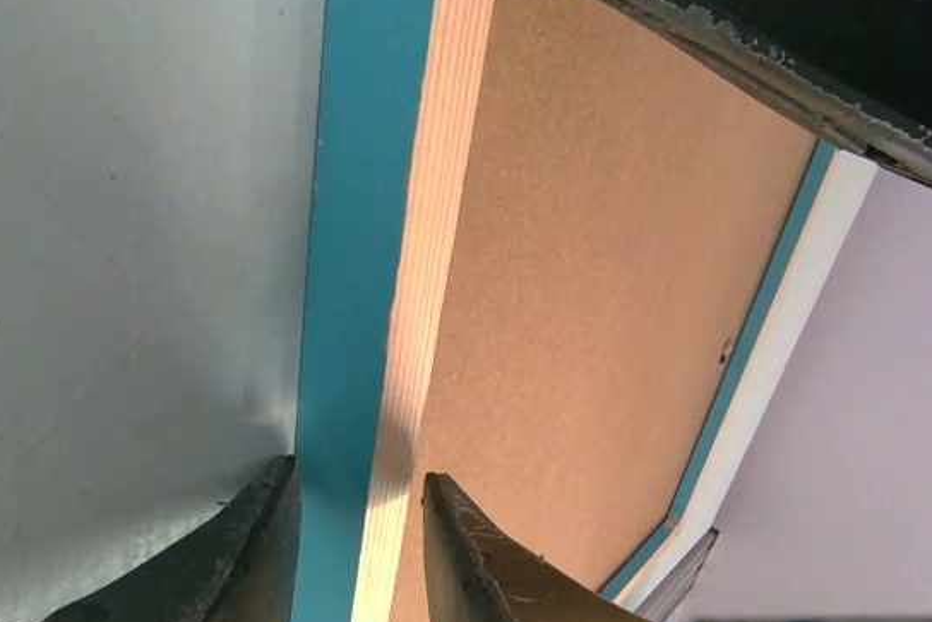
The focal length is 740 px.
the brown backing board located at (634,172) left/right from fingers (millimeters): 84 to the right
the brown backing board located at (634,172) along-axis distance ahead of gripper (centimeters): 11.3
